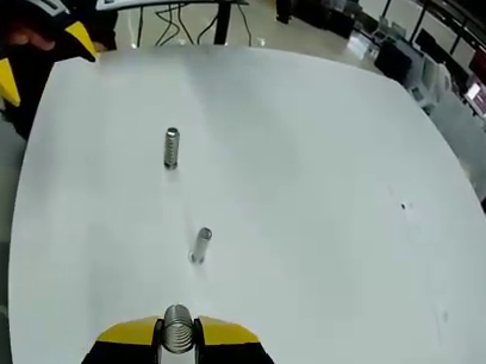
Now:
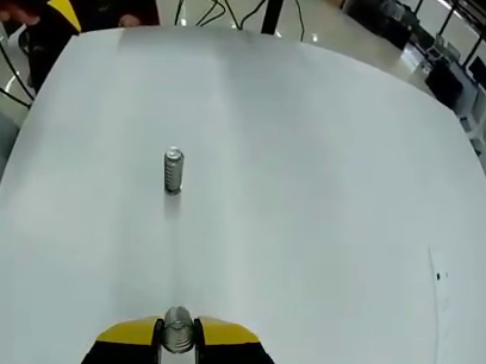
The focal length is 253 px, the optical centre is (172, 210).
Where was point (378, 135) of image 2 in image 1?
[328, 110]
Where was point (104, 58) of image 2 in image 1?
[90, 80]
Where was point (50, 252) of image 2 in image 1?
[80, 233]
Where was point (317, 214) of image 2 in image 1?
[288, 173]
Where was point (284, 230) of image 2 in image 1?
[265, 186]
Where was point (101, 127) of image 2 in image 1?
[104, 132]
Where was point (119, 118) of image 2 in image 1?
[117, 124]
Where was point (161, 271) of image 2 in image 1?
[179, 229]
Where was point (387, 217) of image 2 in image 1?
[348, 169]
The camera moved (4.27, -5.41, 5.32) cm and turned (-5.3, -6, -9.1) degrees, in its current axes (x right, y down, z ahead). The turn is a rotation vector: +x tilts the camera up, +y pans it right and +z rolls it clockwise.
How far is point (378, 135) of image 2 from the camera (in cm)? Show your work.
In image 1: (328, 110)
Lens distortion: too large to triangulate
Depth by eye ≈ 29.3 cm
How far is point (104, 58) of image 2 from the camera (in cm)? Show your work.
In image 1: (90, 80)
Lens distortion: too large to triangulate
Depth by eye ≈ 34.4 cm
